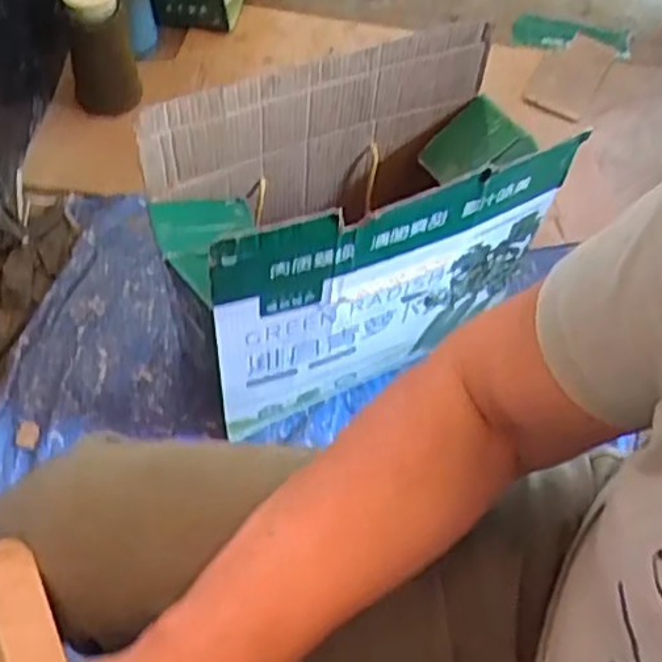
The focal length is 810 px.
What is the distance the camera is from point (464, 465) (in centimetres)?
40.3

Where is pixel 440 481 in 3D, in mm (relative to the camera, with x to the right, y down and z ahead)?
(54, 74, 399)

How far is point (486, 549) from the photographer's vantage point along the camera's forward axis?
19.13 inches

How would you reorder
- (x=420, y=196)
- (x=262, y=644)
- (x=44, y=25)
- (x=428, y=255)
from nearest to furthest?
(x=262, y=644) → (x=420, y=196) → (x=428, y=255) → (x=44, y=25)

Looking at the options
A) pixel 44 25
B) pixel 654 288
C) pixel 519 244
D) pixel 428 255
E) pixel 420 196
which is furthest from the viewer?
pixel 44 25

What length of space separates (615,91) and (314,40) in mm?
439

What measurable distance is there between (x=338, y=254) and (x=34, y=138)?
1.840ft

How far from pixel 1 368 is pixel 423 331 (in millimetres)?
486

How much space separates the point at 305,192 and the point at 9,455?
1.392 ft

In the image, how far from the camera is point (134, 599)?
42.3 cm

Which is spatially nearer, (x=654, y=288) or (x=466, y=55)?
(x=654, y=288)

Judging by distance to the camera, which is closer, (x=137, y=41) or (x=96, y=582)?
(x=96, y=582)

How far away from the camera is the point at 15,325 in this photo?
3.108 ft

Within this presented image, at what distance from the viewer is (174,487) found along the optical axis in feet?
1.41

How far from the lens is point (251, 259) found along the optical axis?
611mm

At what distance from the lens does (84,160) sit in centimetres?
108.1

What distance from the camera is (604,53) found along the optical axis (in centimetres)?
116.3

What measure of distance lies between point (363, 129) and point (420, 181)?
0.11 m

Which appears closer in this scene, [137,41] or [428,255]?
[428,255]

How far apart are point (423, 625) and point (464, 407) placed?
0.16 metres

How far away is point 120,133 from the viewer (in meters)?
1.14

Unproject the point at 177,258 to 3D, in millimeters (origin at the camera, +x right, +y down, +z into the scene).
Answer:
(-130, -62, 681)

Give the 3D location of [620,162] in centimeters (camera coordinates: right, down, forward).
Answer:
(37.6, -21.9, 105.5)
